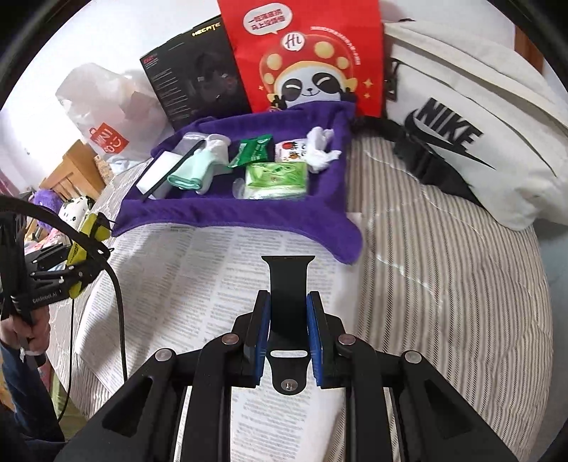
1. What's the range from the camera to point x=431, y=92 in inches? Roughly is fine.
7 inches.
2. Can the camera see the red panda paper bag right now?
Yes.
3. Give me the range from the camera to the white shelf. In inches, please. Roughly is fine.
I can't spot any white shelf.
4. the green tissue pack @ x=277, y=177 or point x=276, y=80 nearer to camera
The green tissue pack @ x=277, y=177.
